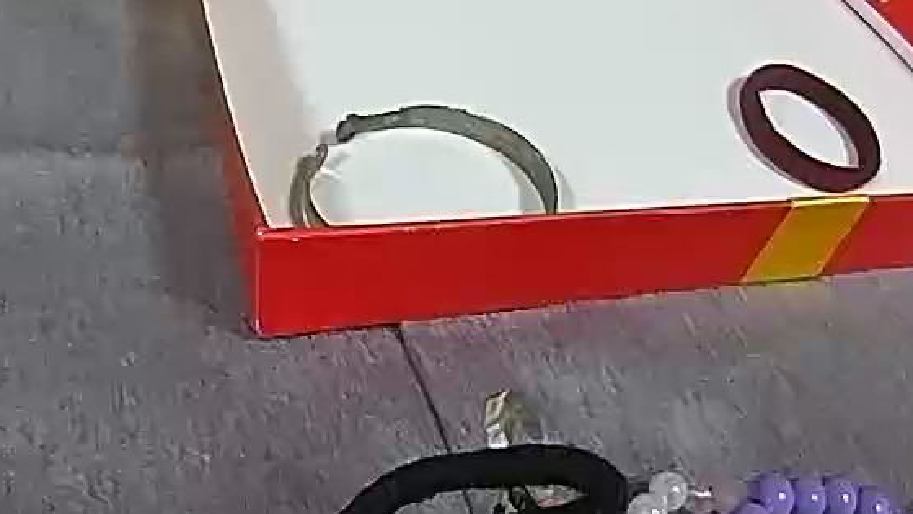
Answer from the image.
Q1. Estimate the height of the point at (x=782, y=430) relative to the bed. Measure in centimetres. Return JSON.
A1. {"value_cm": 0.0}

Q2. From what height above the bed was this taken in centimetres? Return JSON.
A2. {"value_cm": 15.5}

